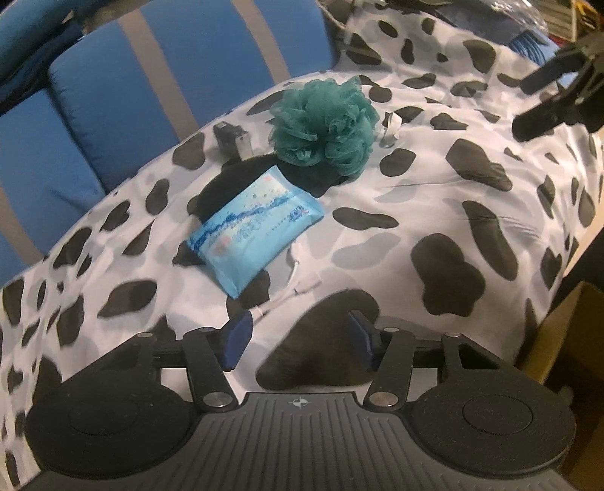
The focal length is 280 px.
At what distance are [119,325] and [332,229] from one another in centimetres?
24.8

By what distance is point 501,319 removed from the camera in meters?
0.187

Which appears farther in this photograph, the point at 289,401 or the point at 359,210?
the point at 359,210

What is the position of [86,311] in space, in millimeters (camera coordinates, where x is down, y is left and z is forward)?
(71, 252, 255)

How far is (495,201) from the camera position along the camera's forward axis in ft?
0.778

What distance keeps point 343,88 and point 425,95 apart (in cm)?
25.3

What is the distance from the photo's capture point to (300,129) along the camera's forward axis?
27.8 cm

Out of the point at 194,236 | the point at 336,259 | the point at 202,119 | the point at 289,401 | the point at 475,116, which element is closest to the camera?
the point at 289,401

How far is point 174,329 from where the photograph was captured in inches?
8.93

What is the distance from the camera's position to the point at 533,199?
23.3 cm

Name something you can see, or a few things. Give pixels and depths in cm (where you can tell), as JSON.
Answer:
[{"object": "light blue tissue pack", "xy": [257, 230], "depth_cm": 26.4}, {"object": "teal mesh bath sponge", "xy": [324, 125]}, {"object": "cow-print cloth", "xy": [433, 212], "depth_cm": 24.9}, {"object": "thin white cable", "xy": [287, 295]}]

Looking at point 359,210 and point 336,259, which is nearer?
point 336,259

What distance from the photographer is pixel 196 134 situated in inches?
18.31

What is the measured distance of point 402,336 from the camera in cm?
9.5

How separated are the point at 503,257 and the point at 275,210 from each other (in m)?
0.226

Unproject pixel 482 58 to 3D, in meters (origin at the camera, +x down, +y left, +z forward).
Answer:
(-0.370, -0.349, 0.353)

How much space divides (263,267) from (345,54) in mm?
553

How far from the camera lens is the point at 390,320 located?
0.202 metres
